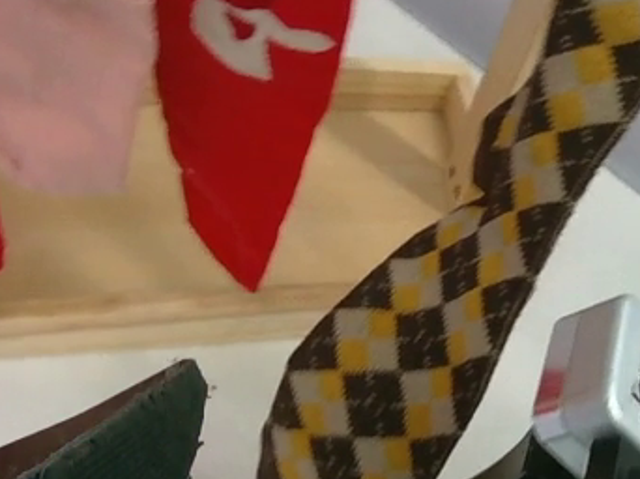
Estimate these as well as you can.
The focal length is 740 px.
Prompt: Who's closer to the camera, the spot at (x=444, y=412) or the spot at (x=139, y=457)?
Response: the spot at (x=139, y=457)

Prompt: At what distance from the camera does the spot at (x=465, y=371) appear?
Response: 25.5 cm

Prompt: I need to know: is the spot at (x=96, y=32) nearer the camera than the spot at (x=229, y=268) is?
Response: yes

